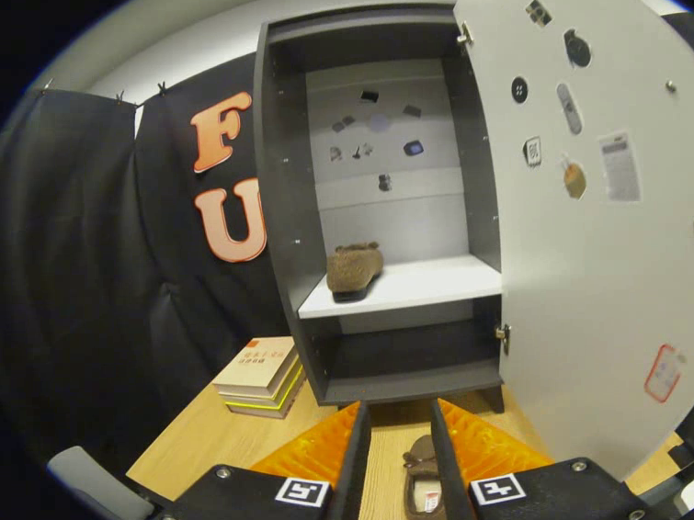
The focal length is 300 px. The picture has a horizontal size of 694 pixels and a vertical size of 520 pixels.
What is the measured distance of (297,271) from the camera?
0.501 meters

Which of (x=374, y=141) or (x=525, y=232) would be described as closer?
(x=525, y=232)

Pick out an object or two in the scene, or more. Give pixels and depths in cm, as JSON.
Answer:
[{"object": "dark shoe cabinet", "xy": [282, 211], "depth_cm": 46.9}, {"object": "table", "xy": [191, 451], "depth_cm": 44.6}, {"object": "white shelf", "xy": [438, 283], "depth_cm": 48.5}]

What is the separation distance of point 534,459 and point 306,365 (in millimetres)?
442

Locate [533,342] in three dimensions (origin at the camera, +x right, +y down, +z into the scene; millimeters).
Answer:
(237, 121, 320)

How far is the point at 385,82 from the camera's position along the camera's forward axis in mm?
621

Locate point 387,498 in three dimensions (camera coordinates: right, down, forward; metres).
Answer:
(0.038, 0.413, 0.315)

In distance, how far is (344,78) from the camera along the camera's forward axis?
0.630 m

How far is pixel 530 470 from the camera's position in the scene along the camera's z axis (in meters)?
0.053

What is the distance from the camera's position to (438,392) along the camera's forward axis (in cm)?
44.3

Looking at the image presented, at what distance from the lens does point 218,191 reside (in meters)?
0.836

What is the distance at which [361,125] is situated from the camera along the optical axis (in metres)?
0.650

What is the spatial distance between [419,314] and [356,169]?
0.421m

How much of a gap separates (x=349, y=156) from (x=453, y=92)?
0.297m

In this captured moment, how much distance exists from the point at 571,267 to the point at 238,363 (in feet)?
2.277

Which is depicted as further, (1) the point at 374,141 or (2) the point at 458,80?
(1) the point at 374,141

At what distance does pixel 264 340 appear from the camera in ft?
2.547
